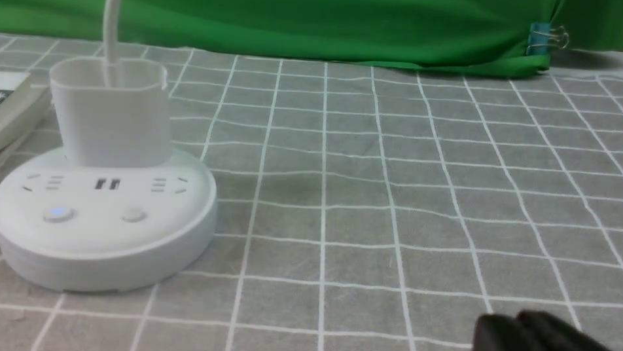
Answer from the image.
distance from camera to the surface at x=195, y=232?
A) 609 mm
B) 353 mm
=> B
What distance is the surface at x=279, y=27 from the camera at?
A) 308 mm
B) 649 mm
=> B
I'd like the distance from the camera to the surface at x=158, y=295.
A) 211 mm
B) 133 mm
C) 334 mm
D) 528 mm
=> C
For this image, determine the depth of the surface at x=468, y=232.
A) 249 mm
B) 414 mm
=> B
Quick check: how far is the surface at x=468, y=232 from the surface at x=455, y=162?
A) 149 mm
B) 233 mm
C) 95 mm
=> C
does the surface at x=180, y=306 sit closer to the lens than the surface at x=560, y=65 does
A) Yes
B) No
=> A
